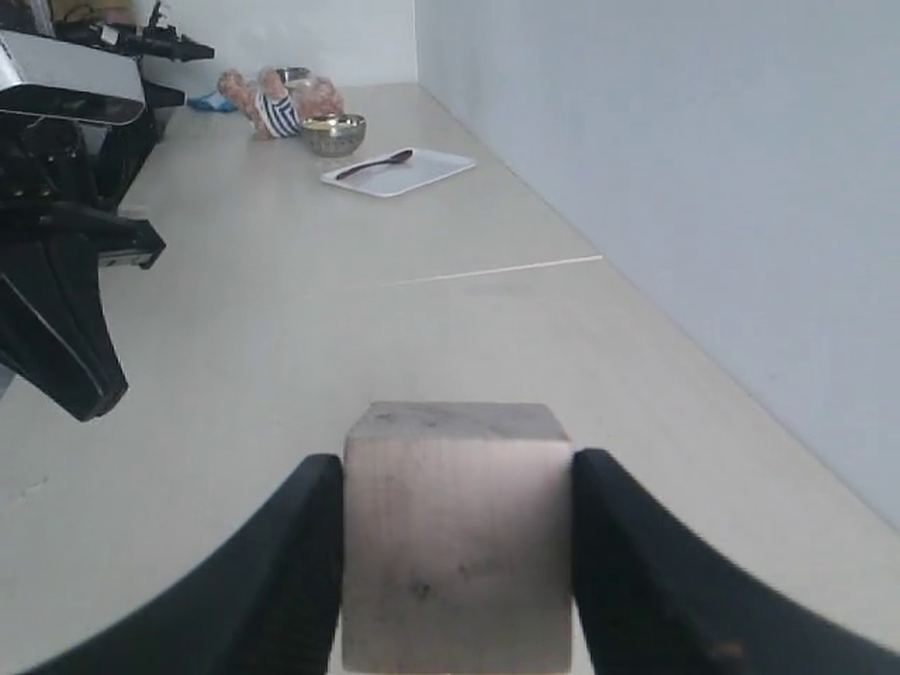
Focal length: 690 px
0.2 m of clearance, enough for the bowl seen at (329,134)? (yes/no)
Yes
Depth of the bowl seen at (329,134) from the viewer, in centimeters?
126.4 cm
